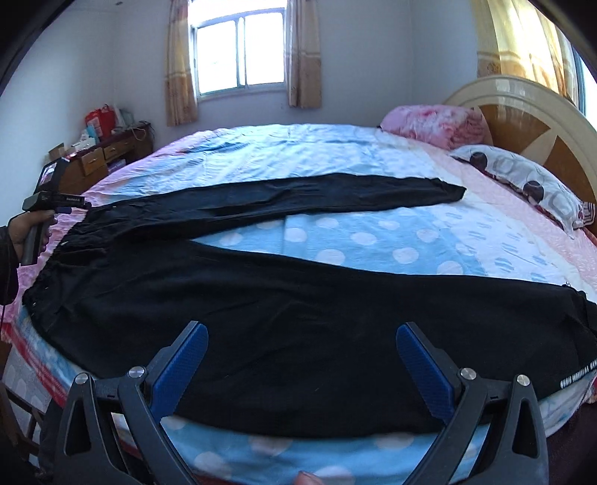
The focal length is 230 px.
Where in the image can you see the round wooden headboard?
(541, 123)

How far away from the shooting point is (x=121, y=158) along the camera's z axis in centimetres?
159.2

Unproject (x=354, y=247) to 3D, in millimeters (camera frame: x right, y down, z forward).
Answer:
(66, -11, 274)

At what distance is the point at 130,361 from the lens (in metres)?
0.158

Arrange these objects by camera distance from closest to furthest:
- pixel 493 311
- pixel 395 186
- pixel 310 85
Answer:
pixel 493 311 < pixel 395 186 < pixel 310 85

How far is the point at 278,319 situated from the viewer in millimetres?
187

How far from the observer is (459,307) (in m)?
0.164

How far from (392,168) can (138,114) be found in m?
2.812

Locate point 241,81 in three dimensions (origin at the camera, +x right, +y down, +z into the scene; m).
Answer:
(-0.599, -1.787, 1.776)

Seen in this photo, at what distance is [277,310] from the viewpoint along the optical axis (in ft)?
0.635

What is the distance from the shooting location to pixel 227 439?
0.121m

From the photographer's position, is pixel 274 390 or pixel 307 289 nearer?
pixel 274 390

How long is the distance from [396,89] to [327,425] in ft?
8.408

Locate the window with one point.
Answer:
[239,52]

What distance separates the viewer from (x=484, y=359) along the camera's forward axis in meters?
0.120

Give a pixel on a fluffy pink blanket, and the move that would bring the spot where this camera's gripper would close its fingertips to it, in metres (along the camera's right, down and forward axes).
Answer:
(433, 123), offset (0.673, -0.711, 0.743)

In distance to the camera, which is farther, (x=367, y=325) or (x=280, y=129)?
(x=280, y=129)

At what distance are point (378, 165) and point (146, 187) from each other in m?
0.628

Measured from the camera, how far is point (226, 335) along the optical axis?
7.10 inches

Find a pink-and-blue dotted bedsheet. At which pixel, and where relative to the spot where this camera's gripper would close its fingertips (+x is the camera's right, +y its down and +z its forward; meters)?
[372, 238], offset (0.092, -0.060, 0.157)

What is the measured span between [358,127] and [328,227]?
121.5cm
